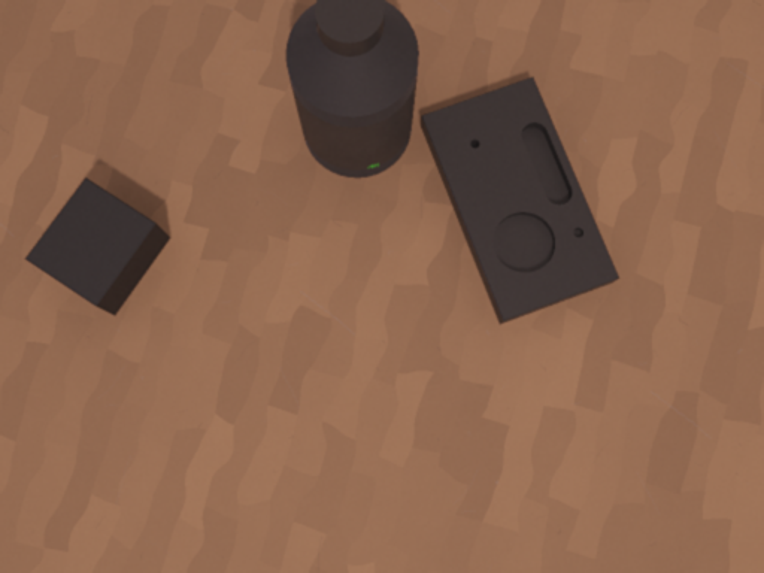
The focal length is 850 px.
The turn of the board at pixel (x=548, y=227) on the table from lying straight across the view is 70 deg.
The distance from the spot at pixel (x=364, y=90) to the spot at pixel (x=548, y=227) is 14.4 cm.
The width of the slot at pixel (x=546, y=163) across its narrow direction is 1.5 cm.
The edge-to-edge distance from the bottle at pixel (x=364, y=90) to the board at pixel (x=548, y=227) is 0.5 cm.
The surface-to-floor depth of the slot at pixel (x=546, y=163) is 0.8 cm.
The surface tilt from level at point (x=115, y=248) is 0 deg.
